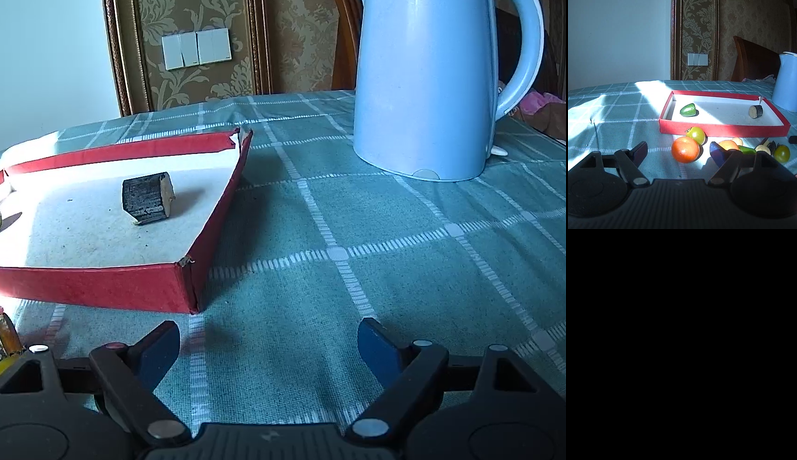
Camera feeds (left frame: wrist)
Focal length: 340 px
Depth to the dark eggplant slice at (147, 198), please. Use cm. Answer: 23.3 centimetres
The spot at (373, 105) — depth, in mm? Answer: 308 millimetres
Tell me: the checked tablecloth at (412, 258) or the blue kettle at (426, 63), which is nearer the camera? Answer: the checked tablecloth
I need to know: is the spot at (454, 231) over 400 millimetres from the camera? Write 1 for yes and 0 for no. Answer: 0
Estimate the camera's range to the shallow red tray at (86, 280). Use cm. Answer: 16.0 centimetres
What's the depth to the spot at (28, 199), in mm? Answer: 310 millimetres
